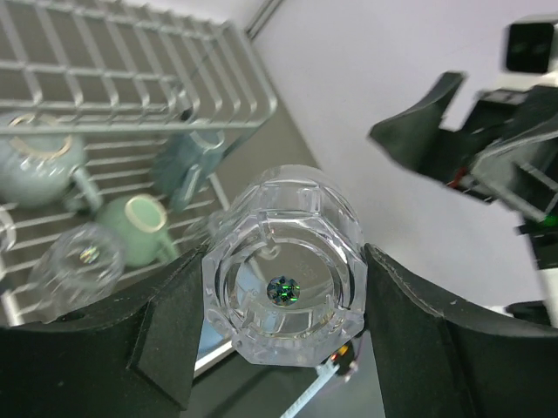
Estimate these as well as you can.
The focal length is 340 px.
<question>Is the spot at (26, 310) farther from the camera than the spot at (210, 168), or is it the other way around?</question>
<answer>the spot at (210, 168)</answer>
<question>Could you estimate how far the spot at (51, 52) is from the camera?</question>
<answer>approximately 54 centimetres</answer>
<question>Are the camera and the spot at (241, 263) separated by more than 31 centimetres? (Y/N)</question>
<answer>N</answer>
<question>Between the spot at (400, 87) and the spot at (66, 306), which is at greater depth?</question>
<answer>the spot at (400, 87)</answer>
